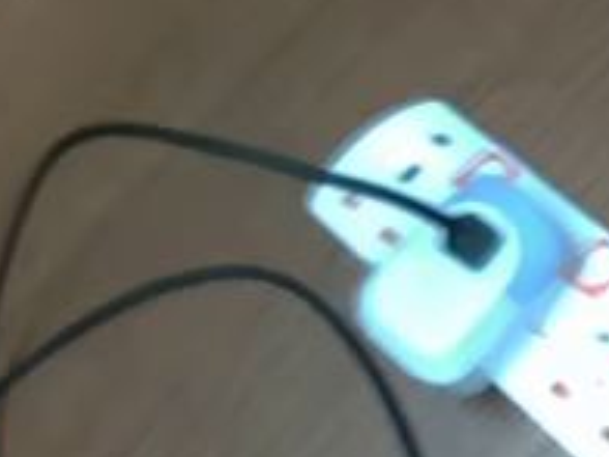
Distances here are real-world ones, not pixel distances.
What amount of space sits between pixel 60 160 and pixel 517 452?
26.1cm

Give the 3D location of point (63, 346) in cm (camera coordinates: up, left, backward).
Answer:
(-5.3, 10.7, -45.2)

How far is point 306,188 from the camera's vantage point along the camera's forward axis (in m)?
0.43

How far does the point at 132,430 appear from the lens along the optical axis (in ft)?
1.39

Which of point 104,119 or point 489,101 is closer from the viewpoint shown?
point 489,101

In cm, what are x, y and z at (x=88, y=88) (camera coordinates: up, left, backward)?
(6.7, 10.4, -49.7)

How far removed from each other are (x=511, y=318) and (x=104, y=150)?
236 millimetres

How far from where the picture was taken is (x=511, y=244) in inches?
12.45

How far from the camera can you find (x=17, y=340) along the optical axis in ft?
1.52

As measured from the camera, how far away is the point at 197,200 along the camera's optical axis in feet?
1.47

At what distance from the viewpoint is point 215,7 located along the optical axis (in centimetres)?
48.0

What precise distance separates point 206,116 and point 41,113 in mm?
95

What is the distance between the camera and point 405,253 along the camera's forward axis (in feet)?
1.09

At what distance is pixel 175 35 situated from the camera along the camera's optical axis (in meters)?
0.48

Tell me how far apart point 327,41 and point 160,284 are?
12.9 cm

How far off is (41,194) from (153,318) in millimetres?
96

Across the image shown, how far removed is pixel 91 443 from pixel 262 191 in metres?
0.13

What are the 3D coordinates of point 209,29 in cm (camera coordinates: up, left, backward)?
(9.2, 4.4, -47.8)

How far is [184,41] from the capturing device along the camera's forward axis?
48.2 cm
